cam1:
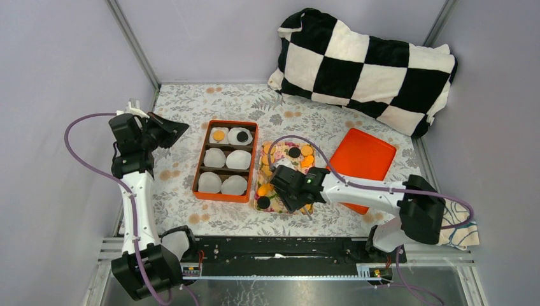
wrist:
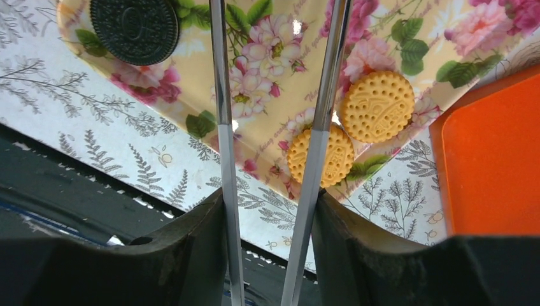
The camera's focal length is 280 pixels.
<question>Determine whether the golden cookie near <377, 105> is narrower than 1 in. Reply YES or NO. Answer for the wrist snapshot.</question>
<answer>NO</answer>
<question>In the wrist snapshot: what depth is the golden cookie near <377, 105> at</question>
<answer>Seen from the camera, the golden cookie near <377, 105> lies at a depth of 7.0 in.</answer>
